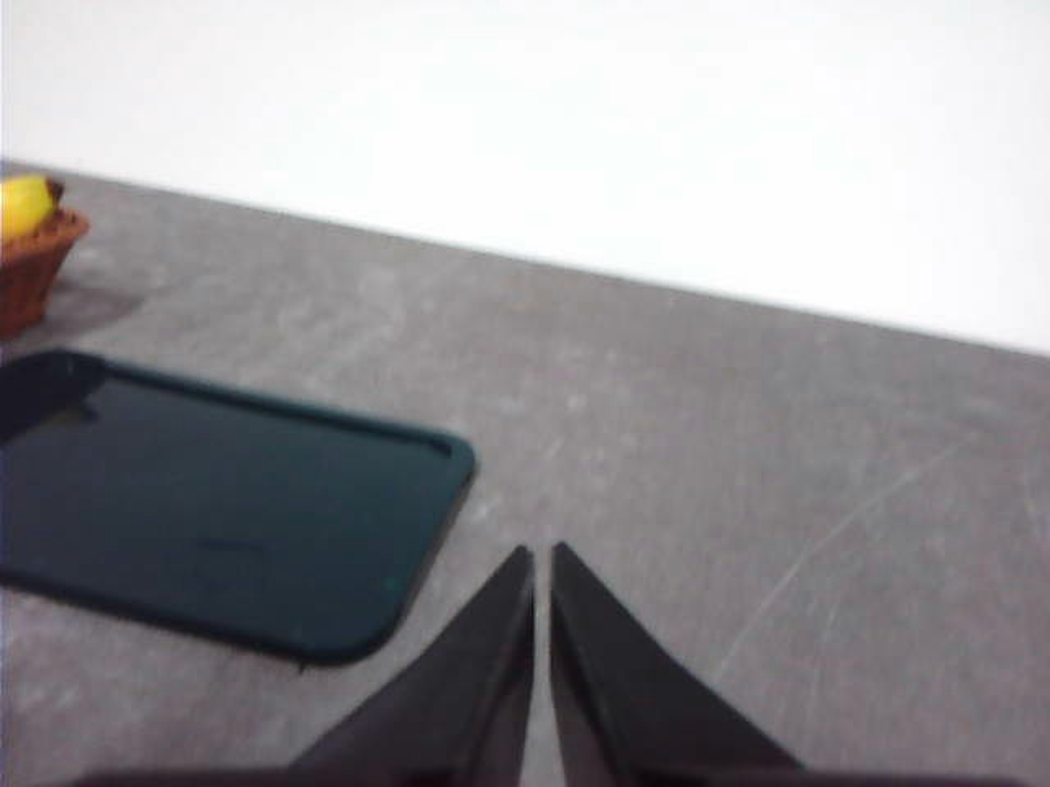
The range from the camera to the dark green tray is 331 millimeters.
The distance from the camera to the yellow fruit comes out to 436 millimeters.
